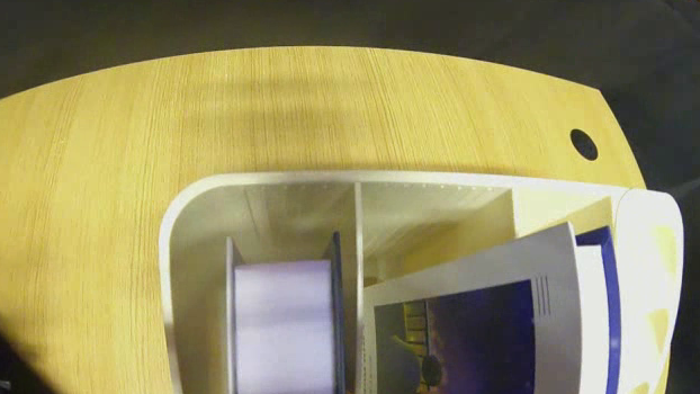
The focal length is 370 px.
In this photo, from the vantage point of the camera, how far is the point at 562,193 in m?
0.190

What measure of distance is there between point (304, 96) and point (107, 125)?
0.743ft

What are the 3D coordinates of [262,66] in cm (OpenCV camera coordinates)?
(-9.2, -17.5, 38.9)

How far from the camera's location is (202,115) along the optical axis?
0.356m

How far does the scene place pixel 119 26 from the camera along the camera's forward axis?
11.85 inches

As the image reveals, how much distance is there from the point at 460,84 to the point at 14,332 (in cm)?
61.2

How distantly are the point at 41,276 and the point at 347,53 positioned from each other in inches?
17.66

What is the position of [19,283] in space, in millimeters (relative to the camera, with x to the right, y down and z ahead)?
(-347, 89, 254)

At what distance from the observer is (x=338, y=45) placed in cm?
41.1

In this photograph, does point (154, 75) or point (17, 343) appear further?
point (154, 75)

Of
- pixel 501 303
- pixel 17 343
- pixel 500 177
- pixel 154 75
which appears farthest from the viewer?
pixel 154 75

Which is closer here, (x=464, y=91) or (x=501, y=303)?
(x=501, y=303)

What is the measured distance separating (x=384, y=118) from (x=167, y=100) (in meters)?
0.240

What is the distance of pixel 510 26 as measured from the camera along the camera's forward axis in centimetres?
35.0

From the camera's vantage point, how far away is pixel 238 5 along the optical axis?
31.6 cm

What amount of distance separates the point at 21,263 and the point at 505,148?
56.5 centimetres

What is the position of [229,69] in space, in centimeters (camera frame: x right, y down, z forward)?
(-13.1, -17.4, 38.3)

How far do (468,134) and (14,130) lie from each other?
57.6cm

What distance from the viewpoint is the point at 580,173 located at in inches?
16.25

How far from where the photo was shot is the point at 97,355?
9.67 inches

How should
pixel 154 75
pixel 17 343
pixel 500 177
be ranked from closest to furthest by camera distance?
pixel 500 177, pixel 17 343, pixel 154 75

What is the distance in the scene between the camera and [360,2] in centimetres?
33.1

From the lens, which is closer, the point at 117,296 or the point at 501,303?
the point at 501,303
